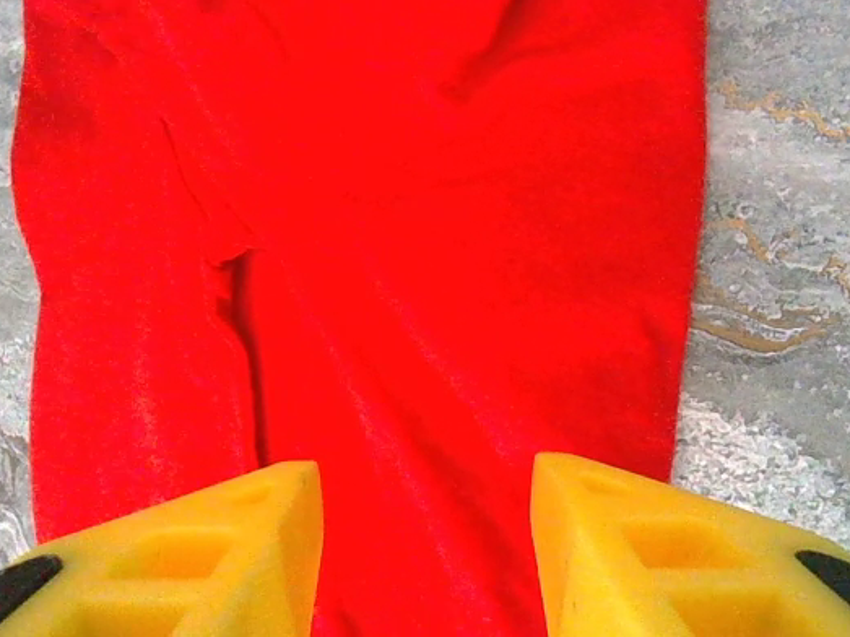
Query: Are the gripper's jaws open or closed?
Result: The gripper is open, with a gap between its two jaws.
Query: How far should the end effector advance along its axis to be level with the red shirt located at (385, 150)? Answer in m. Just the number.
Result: 0.103
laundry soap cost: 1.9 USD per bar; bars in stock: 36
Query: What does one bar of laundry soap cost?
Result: One bar of laundry soap costs 1.9 USD.
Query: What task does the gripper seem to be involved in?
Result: Handling or folding cloth
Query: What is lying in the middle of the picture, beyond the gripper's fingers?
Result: A piece of red fabric
